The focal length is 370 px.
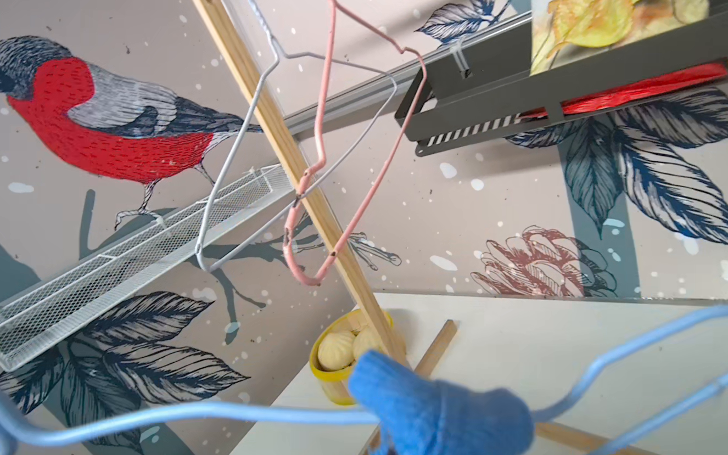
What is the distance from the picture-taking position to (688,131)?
1.435 feet

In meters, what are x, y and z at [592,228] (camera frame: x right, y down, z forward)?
(0.381, 0.001, 0.566)

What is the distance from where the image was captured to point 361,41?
65.4 centimetres

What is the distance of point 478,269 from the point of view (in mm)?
739

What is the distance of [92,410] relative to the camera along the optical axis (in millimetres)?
618

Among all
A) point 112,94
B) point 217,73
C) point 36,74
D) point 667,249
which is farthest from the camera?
point 217,73

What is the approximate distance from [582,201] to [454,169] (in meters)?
0.23

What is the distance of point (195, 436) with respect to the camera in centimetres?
70.9

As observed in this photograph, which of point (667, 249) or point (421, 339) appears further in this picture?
point (421, 339)

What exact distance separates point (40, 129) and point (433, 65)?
573 mm

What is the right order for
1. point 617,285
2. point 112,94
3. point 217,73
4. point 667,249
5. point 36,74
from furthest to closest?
point 217,73, point 112,94, point 36,74, point 617,285, point 667,249

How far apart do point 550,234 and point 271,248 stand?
57.4 centimetres

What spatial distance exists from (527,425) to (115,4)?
0.83 m

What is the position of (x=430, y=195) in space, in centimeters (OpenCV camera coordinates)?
(13.9, -6.1, 73.4)

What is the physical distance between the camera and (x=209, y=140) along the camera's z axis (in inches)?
30.16

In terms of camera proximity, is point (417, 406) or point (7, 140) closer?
point (417, 406)

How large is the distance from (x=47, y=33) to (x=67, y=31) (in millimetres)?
24

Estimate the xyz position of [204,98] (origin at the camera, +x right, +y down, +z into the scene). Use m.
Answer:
(-0.299, -0.232, 0.765)

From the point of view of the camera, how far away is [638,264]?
21.26 inches

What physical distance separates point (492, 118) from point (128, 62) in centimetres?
62.1

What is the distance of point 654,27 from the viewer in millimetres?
287

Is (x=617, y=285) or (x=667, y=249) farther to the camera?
(x=617, y=285)

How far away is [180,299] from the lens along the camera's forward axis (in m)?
0.71
